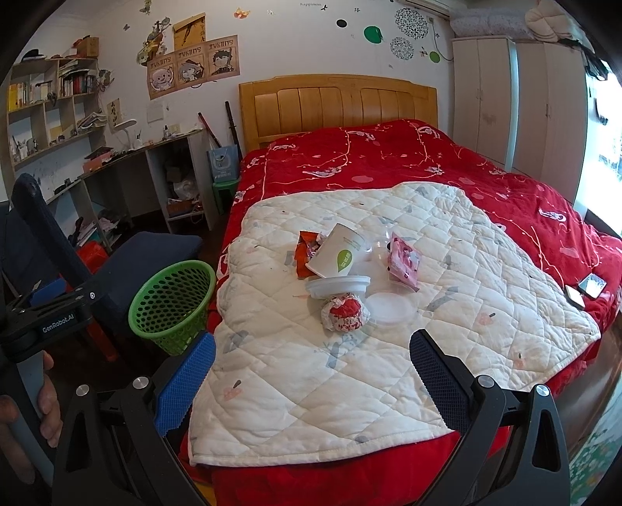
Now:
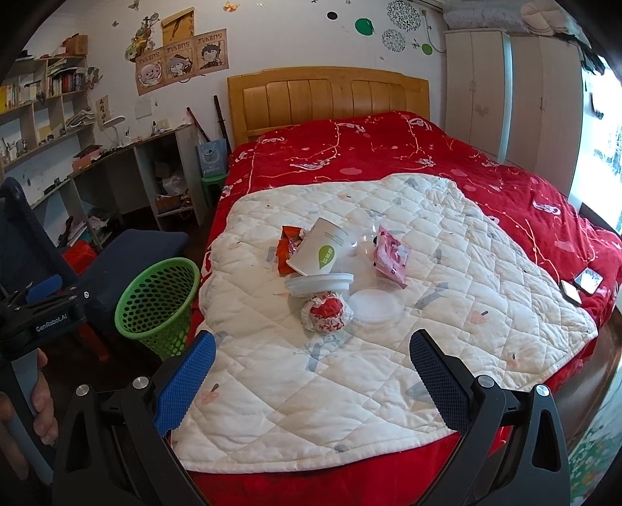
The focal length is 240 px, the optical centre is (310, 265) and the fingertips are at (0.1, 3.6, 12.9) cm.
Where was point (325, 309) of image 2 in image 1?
[344, 309]
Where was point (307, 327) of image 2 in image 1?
[327, 326]
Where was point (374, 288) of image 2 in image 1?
[387, 291]
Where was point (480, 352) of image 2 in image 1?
[488, 352]
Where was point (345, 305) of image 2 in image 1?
[363, 306]
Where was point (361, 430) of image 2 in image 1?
[379, 423]
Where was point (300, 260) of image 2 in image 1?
[319, 263]
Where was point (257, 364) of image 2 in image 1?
[279, 362]
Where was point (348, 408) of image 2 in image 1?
[367, 402]
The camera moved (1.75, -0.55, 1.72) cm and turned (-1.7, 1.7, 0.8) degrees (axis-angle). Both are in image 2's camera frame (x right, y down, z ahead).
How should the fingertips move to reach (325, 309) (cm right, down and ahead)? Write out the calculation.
Match in image 1: (344, 309)
Lens distortion: too large to triangulate
Estimated depth: about 27.8 cm
Right of the camera = (x - centre x) * depth / focal length = (325 - 310) * 27.8 / 240 = 1.7 cm
Down from the camera = (y - centre y) * depth / focal length = (309 - 265) * 27.8 / 240 = 5.1 cm
From the fingertips = (right, down, depth) - fingertips = (1.7, 5.1, 27.8) - (0.1, 3.6, 12.9) = (1.6, 1.5, 14.9) cm
Is that point where the fingertips would close? no
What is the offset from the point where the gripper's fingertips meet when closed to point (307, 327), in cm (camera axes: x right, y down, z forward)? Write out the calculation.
Match in image 1: (327, 326)
Lens distortion: small
Corrected for the turn = (327, 326) rotated by (1.7, -1.7, -0.8) degrees = (321, 318)
Shift in x = 321 - 307 = 14 px
Pixels from centre = 321 - 310 = 11 px
Depth = (focal length * move right - pixels from centre * move ahead) / shift = (240 * 1.75 - 11 * 1.72) / 14 = (420 - 18.92) / 14 = 401.08 / 14 = 28.6 cm
Right of the camera: about -0.3 cm
Down from the camera: about 7.6 cm
From the fingertips = (right, down, depth) - fingertips = (-0.3, 7.6, 28.6) - (0.1, 3.6, 12.9) = (-0.4, 4.0, 15.7) cm
Is that point where the fingertips would close? no
